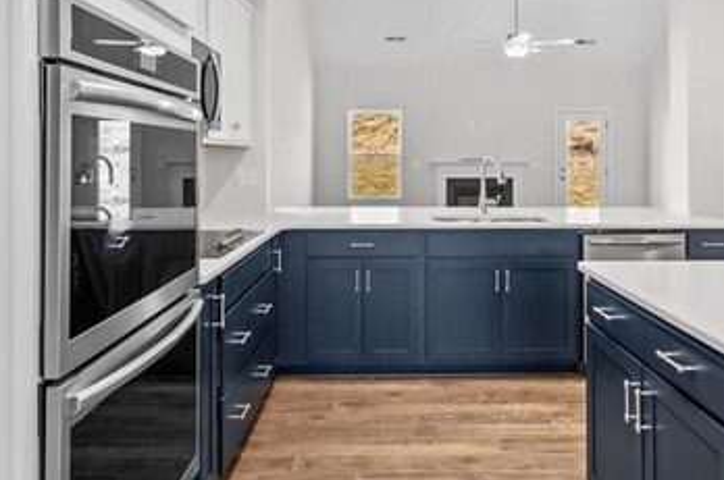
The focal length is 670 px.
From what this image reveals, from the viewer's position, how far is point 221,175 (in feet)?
14.0

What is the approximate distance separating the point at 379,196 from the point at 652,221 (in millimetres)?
5073

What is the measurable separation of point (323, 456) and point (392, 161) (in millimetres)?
6170

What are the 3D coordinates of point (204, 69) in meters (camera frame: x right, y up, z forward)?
(-0.70, 0.77, 2.94)

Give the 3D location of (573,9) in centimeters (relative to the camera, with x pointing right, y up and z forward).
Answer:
(254, 277, 762)

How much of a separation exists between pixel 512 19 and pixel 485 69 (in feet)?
3.03

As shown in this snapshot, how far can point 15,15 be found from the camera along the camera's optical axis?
41.4 inches

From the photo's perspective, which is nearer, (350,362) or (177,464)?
(177,464)

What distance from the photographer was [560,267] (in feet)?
12.4

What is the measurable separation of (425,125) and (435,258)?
5.21m

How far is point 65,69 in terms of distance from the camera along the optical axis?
113 cm

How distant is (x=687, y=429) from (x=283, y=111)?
5.47 m

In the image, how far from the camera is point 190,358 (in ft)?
6.30

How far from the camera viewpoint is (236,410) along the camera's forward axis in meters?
2.67

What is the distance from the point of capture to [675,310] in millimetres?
1552

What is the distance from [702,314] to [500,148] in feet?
24.6

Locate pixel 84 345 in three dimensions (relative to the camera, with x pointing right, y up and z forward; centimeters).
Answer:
(-50, -18, 125)

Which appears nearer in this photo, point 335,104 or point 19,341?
point 19,341

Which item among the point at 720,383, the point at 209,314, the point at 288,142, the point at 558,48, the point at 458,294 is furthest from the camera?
the point at 558,48

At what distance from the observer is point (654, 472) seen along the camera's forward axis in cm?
174

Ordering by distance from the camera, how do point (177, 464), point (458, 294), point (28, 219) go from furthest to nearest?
point (458, 294) → point (177, 464) → point (28, 219)

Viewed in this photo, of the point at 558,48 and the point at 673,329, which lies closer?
the point at 673,329

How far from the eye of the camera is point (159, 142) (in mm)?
1565
